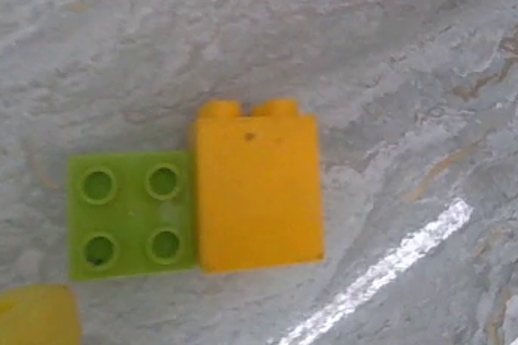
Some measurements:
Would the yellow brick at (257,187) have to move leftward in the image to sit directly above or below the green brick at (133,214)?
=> Yes.
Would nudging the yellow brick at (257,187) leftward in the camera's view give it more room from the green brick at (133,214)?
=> No.
